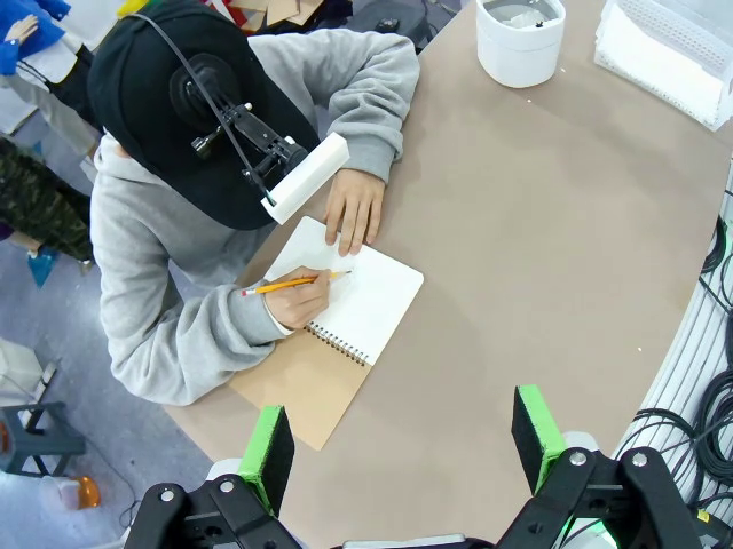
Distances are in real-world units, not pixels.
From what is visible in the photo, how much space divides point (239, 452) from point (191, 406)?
0.353ft

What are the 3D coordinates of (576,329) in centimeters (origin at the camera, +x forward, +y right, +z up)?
(50.4, 28.1, -6.6)

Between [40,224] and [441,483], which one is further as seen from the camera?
[40,224]

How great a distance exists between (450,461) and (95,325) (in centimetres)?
185.6

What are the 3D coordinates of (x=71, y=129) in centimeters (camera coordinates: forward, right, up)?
(160.5, -148.4, 76.0)

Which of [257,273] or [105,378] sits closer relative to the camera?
[257,273]

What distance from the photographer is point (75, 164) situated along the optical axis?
2.103 m

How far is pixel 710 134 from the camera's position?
20.53 inches

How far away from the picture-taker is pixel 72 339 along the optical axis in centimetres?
170.5

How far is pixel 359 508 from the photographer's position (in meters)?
0.501

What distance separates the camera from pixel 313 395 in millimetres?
551

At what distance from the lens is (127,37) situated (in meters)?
0.304

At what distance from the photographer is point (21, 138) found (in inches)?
95.22

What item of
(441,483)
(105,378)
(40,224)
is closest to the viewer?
(441,483)

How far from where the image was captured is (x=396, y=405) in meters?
0.528

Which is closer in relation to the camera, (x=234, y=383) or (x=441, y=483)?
(x=441, y=483)

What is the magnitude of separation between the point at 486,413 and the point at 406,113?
45.6 centimetres

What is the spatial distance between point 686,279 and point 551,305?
0.229 m

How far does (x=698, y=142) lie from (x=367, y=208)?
594mm

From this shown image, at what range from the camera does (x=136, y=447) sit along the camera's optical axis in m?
1.496

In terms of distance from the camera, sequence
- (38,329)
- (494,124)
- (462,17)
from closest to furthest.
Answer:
(494,124)
(462,17)
(38,329)

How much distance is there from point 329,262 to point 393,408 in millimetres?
226

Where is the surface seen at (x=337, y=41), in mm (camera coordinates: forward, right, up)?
(583, -47, 381)
